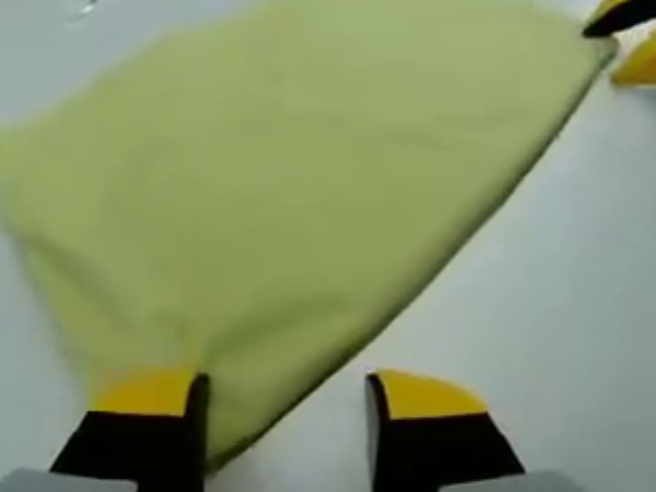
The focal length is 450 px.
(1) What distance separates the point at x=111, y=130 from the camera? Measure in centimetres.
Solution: It's roughly 20.0 centimetres from the lens.
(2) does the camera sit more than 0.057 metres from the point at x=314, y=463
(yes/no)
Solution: Yes
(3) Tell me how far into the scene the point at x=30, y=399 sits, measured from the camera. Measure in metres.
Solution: 0.123 metres from the camera.
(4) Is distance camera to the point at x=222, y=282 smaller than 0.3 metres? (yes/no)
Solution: Yes
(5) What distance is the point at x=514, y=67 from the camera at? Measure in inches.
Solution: About 9.2 inches.
